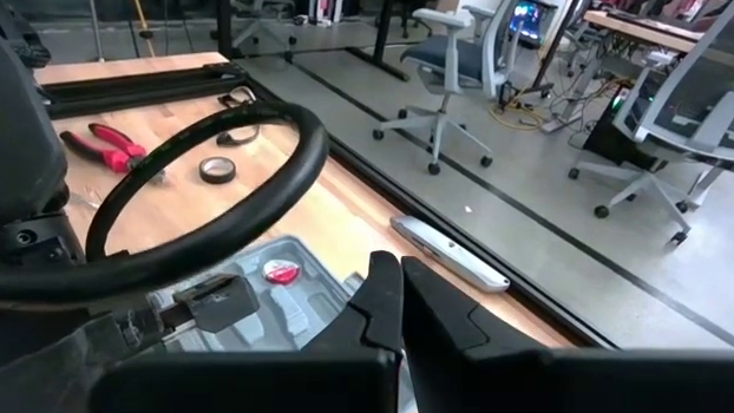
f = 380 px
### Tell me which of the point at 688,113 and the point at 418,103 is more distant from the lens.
point at 418,103

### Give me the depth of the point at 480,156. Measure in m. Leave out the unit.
2.35

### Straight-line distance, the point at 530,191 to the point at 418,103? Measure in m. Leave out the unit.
1.13

